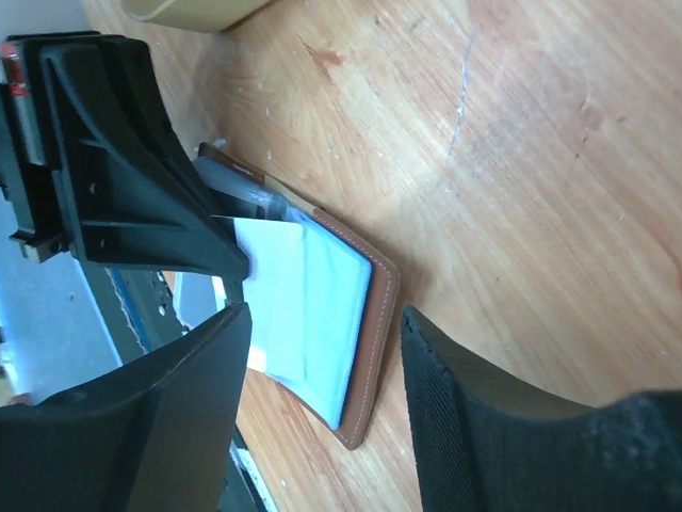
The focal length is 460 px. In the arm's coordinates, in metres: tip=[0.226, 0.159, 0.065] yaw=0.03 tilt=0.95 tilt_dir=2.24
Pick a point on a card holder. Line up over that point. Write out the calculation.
Card holder: pixel (351, 431)
Going straight down, the gripper lands at: (407, 286)
Error right in the image: about -0.029 m
Error up in the image: about -0.075 m
Image right, in the arm's axes = (cos(yaw), sin(yaw)) = (cos(0.03), sin(0.03)) = (1.000, 0.030)
Image up, in the arm's axes = (-sin(yaw), cos(yaw)) = (-0.030, 1.000)
Move = error right * image right + error up * image up = -0.029 * (1.000, 0.030) + (-0.075) * (-0.030, 1.000) = (-0.027, -0.076) m
New position = tip + move = (0.226, 0.159) + (-0.027, -0.076) = (0.199, 0.083) m
Distance to move = sqrt((-0.027)^2 + (-0.076)^2) = 0.081 m
Lined up already (within 0.02 m)? 0.081 >= 0.02, so no
